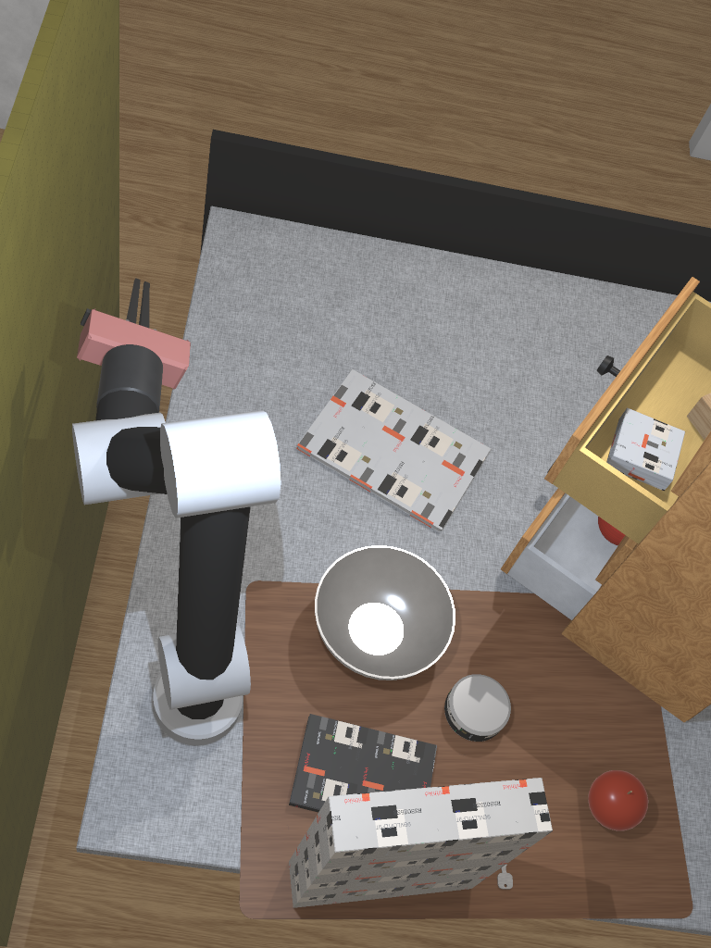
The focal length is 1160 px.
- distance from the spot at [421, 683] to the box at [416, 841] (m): 0.44
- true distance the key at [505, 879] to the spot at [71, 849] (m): 1.12
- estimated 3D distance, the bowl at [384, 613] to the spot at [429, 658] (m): 0.10
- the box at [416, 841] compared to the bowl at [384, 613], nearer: box
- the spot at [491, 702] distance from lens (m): 1.56
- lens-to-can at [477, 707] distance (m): 1.55
